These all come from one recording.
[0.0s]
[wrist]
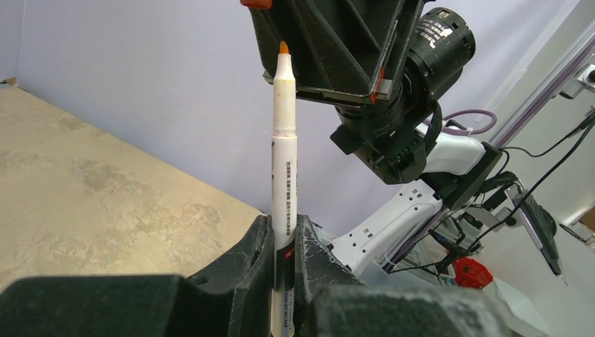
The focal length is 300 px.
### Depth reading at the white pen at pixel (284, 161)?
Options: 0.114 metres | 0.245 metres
0.114 metres

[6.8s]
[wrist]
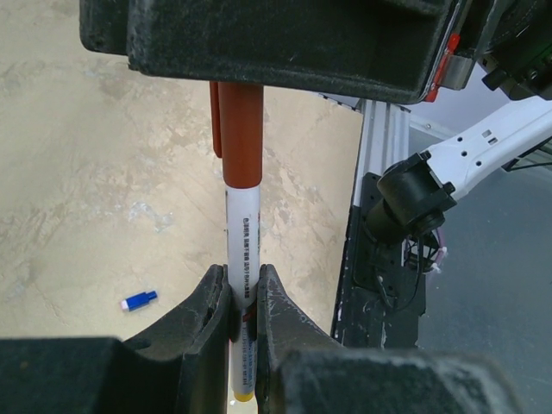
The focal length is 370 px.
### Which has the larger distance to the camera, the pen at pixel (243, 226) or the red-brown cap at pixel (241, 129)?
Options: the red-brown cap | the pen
the pen

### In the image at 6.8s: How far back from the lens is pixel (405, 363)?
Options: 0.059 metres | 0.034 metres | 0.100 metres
0.034 metres

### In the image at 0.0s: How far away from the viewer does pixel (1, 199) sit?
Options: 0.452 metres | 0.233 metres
0.452 metres

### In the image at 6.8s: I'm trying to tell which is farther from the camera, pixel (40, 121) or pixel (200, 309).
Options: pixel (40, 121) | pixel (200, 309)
pixel (40, 121)

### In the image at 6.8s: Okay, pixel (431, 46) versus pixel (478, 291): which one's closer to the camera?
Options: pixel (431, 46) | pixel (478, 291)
pixel (431, 46)

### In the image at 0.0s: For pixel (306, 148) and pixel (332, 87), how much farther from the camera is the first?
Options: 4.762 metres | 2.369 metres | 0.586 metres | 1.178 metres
0.586 metres

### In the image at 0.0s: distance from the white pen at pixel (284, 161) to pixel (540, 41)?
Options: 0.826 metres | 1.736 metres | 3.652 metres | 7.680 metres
0.826 metres

